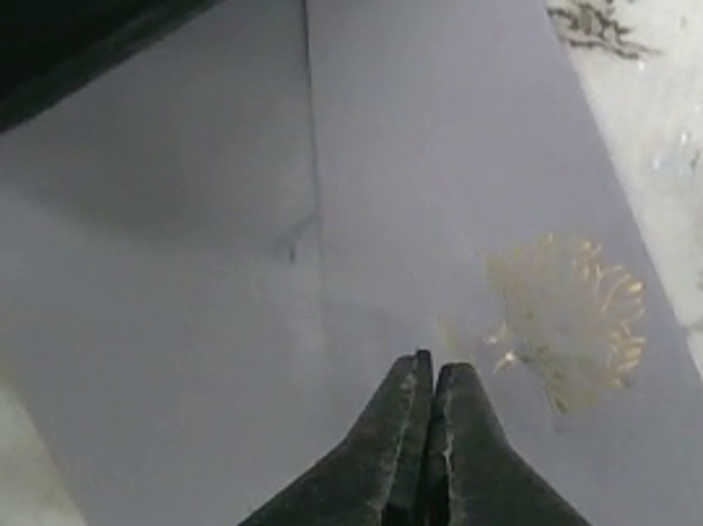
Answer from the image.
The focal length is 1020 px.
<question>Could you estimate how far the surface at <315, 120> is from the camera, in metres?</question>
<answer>0.172 m</answer>
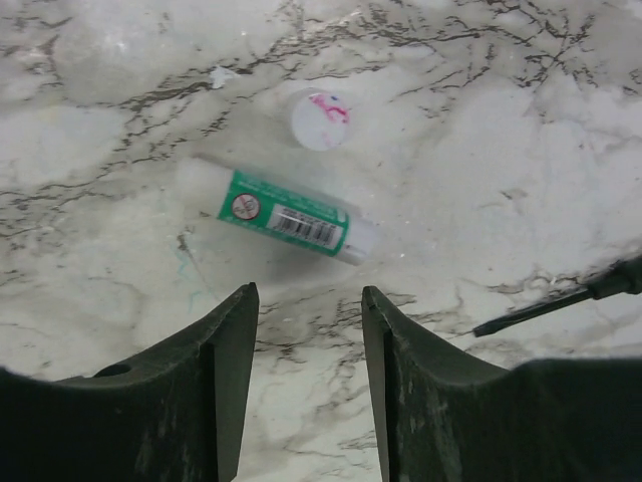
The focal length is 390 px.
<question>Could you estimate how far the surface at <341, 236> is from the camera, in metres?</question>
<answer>0.153 m</answer>
